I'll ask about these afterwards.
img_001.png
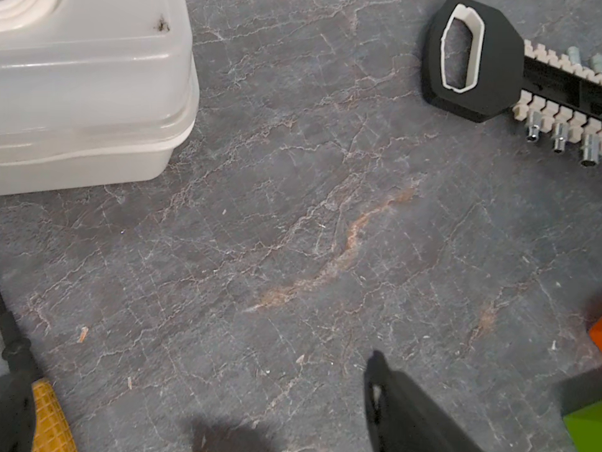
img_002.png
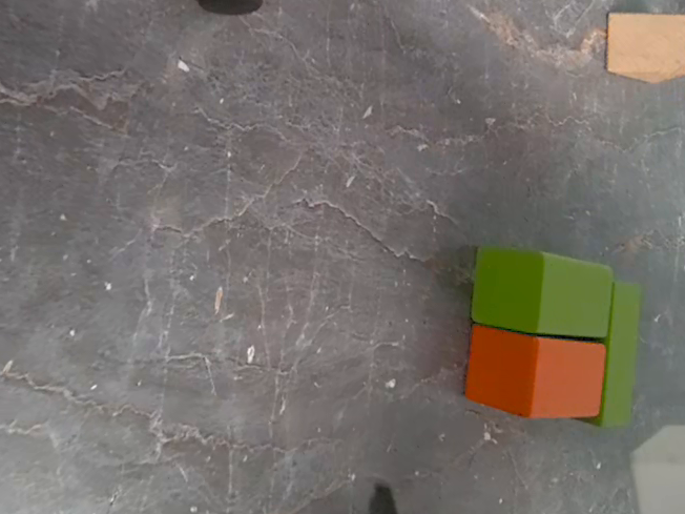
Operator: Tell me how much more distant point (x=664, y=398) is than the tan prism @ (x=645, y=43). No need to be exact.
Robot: About 8 centimeters
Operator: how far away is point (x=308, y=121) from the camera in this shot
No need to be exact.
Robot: About 23 centimeters
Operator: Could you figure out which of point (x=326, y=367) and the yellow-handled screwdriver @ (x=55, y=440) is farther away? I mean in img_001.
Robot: Point (x=326, y=367)
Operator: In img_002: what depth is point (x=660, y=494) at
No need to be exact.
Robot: About 19 centimeters
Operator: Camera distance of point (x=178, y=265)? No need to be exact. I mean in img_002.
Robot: About 20 centimeters
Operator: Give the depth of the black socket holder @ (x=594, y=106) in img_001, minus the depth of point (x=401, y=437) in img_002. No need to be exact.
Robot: 17 centimeters
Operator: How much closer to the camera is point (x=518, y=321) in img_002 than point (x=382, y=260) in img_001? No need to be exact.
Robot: 5 centimeters
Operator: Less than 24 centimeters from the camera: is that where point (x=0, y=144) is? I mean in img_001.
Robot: Yes
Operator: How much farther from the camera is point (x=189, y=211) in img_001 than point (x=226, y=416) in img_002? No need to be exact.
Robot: 7 centimeters
